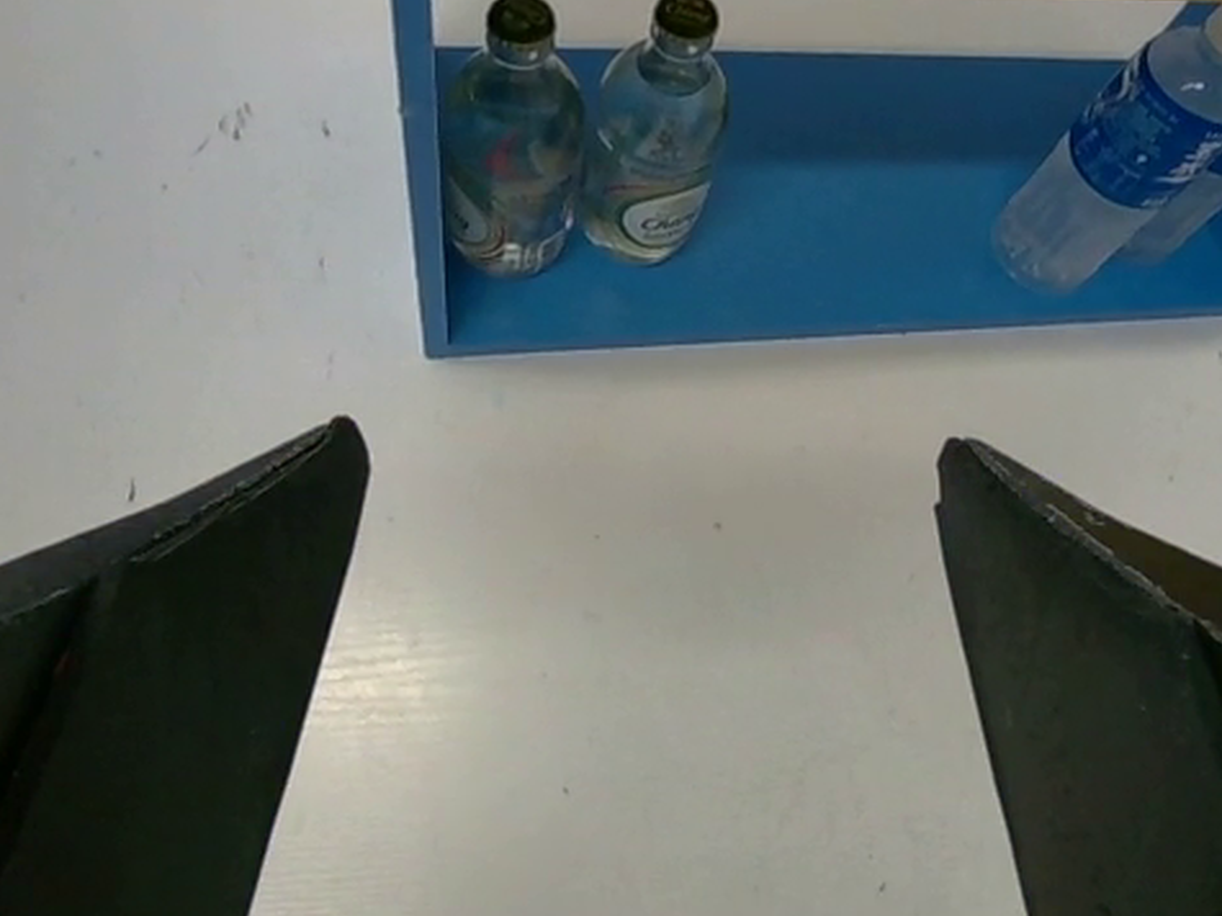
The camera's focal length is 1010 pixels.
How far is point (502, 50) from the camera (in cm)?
40.8
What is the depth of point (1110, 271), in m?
0.62
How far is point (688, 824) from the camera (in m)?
0.45
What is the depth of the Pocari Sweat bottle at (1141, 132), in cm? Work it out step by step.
Actual span ≈ 5.9 cm
Endpoints: (1101, 96), (1190, 177)
Span in the image = √((1190 - 1101)² + (177 - 96)²) = 120 px
Depth = focal length × actual span / span in the image = 1010 × 5.9 / 120 = 49.7 cm
